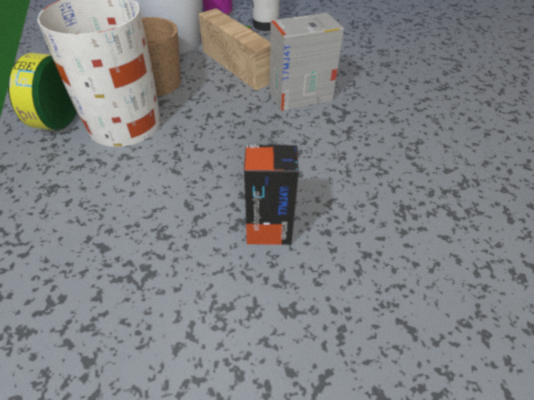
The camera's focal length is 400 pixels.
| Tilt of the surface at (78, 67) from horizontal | 90° |
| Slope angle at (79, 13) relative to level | 90° |
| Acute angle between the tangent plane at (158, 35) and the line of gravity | 5° |
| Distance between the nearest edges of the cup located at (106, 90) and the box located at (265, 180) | 17.2 centimetres |
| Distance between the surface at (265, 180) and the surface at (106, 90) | 21.4 centimetres |
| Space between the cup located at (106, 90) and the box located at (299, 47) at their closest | 14.6 centimetres |
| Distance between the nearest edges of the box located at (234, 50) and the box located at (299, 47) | 1.6 centimetres |
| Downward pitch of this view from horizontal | 48° |
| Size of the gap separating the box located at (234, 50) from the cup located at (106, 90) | 12.8 centimetres |
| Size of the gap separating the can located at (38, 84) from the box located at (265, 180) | 25.4 centimetres |
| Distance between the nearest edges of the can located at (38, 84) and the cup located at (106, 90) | 1.5 centimetres |
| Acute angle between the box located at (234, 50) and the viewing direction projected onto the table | 39° |
